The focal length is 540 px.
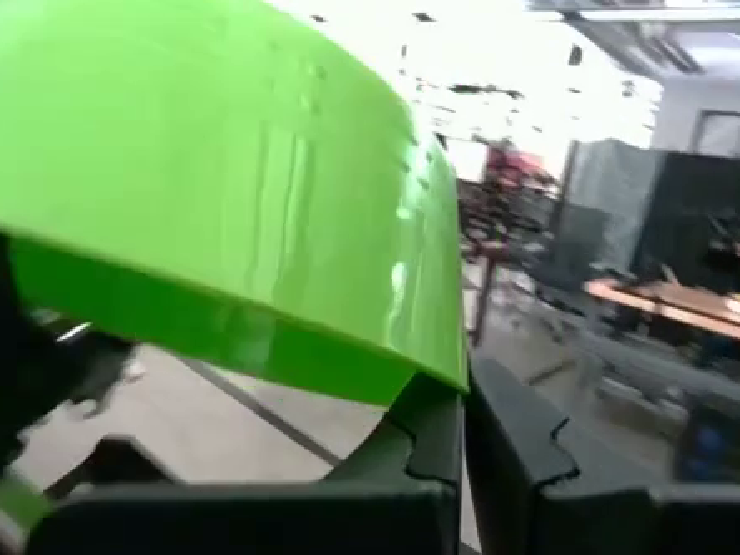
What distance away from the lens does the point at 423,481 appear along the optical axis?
0.189 ft

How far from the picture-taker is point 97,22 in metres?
0.074

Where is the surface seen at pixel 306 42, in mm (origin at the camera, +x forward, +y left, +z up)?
(85, 10, 37)

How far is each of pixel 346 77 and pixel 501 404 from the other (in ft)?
0.185

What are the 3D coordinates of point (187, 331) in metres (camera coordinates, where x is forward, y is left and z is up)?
(0.159, 0.052, -0.016)

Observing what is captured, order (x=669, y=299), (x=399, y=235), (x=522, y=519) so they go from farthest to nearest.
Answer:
1. (x=669, y=299)
2. (x=399, y=235)
3. (x=522, y=519)

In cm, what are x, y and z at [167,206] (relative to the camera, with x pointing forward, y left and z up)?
(6.9, 2.5, 0.9)

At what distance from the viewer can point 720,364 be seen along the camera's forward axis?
2.262m

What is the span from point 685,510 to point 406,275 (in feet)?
0.182

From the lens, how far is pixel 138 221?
2.65 inches

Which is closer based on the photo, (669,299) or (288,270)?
(288,270)

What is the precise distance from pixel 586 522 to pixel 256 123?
2.51 inches

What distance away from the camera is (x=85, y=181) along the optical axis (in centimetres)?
6.7

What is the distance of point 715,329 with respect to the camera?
2.080 metres

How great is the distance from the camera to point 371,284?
3.15 inches

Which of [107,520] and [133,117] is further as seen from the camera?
[133,117]

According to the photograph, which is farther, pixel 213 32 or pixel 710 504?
pixel 213 32

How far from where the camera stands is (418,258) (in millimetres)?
87

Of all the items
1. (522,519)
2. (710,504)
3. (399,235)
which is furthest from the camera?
(399,235)

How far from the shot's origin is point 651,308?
226.1 centimetres

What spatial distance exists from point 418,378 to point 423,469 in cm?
2.9

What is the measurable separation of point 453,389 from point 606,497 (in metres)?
0.037
